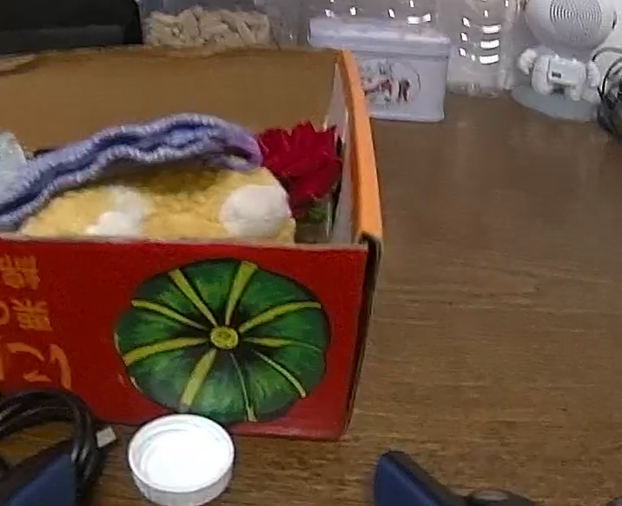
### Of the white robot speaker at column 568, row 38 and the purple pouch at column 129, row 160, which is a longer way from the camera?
the white robot speaker

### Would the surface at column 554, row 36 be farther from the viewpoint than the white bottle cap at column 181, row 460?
yep

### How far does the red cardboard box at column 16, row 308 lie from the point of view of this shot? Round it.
roughly 0.17 metres

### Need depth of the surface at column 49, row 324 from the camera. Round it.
roughly 0.17 metres

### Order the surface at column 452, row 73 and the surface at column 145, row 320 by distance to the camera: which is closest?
the surface at column 145, row 320

